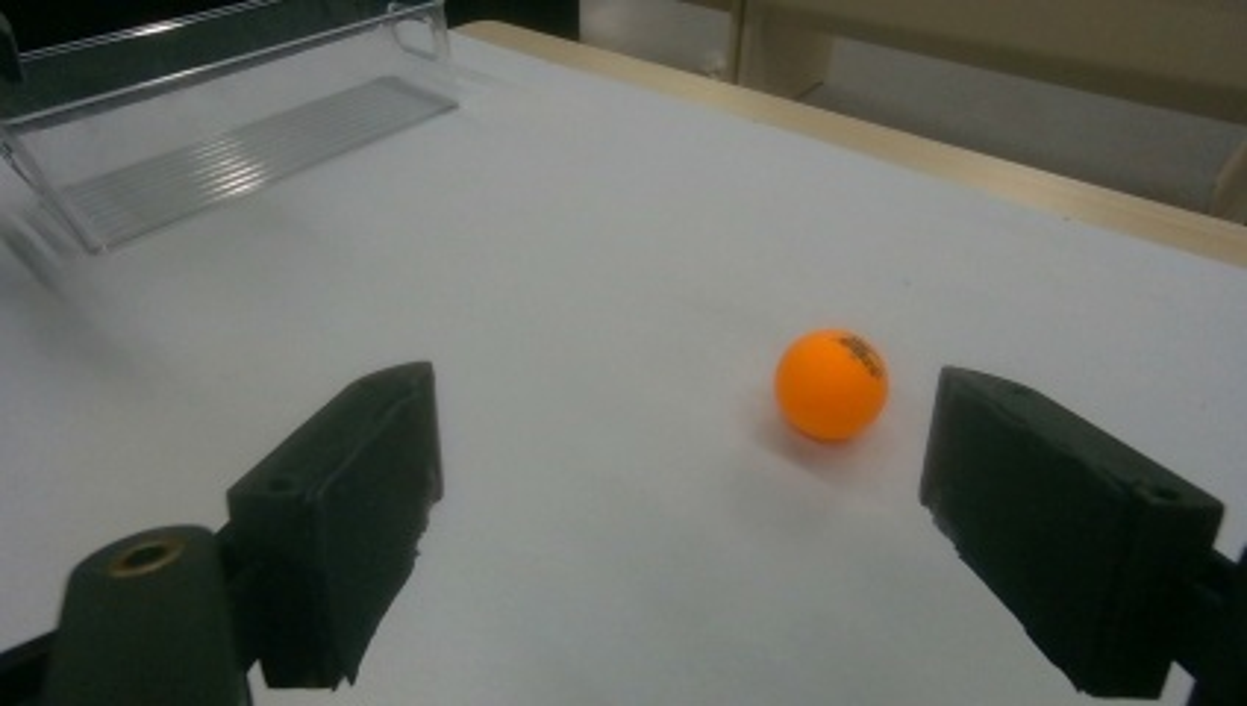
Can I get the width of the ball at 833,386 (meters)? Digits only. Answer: 0.038
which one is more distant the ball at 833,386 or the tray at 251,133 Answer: tray
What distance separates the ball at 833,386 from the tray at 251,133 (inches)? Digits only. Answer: 14.2
